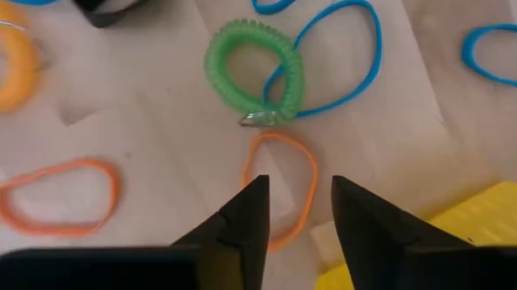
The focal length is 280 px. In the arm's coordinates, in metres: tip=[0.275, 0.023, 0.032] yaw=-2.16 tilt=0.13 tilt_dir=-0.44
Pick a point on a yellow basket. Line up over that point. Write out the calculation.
Yellow basket: at (506, 216)
Where the gripper would land: (298, 153)
Gap right in the image: about 0.095 m
Gap up in the image: about -0.020 m
Image right, in the arm's axes = (cos(yaw), sin(yaw)) = (cos(-2.16), sin(-2.16)) = (-0.556, -0.831)
Image up, in the arm's axes = (-sin(yaw), cos(yaw)) = (0.831, -0.556)
Move = gap right * image right + gap up * image up = 0.095 * (-0.556, -0.831) + (-0.020) * (0.831, -0.556) = (-0.069, -0.068) m
New position = tip + move = (0.275, 0.023) + (-0.069, -0.068) = (0.206, -0.045) m
Distance to move = sqrt((-0.069)^2 + (-0.068)^2) = 0.097 m
Lined up already (within 0.02 m)? 0.097 >= 0.02, so no
